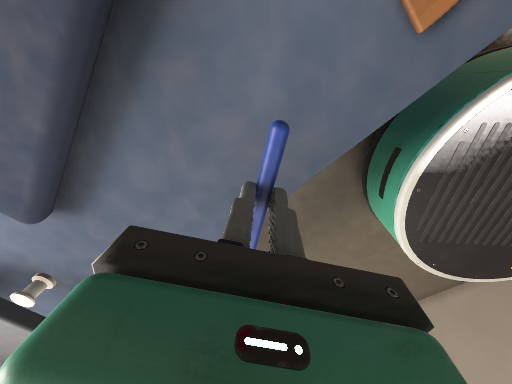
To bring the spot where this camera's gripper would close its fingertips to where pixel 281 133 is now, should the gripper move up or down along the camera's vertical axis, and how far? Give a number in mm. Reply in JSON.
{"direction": "up", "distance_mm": 42}

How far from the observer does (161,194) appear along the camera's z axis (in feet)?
1.05

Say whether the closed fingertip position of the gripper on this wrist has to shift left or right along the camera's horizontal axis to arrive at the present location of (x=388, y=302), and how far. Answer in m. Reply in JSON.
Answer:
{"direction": "right", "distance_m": 0.040}

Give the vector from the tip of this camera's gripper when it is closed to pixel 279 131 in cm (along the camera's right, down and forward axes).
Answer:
(1.0, -4.3, -3.2)

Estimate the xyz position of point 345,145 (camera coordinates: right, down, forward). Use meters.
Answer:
(0.121, -0.063, 0.268)

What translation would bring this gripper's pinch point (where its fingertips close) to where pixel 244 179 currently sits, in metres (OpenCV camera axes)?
(-0.023, -0.021, 0.135)

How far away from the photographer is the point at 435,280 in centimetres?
94.8

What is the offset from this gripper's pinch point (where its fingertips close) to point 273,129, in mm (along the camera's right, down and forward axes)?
(6, -45, -31)

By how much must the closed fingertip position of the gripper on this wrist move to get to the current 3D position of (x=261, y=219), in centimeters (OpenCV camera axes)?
(-0.1, 2.1, 0.5)

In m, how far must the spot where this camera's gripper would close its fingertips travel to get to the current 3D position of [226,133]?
0.14

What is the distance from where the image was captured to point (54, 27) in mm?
185

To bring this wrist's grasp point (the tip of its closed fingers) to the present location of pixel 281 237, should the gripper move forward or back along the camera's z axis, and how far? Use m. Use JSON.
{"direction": "back", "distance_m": 0.057}

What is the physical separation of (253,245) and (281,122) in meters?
0.11

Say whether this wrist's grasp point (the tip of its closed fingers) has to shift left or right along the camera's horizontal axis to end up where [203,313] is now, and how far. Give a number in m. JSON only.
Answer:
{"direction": "left", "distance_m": 0.020}

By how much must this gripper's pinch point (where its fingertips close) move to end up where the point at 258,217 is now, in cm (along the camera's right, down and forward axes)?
(-0.4, 1.9, 0.3)

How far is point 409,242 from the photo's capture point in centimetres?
50.6

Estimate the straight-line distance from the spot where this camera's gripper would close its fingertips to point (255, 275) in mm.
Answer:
101

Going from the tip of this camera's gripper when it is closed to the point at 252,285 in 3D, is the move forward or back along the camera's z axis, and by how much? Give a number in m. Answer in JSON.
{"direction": "back", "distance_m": 0.101}
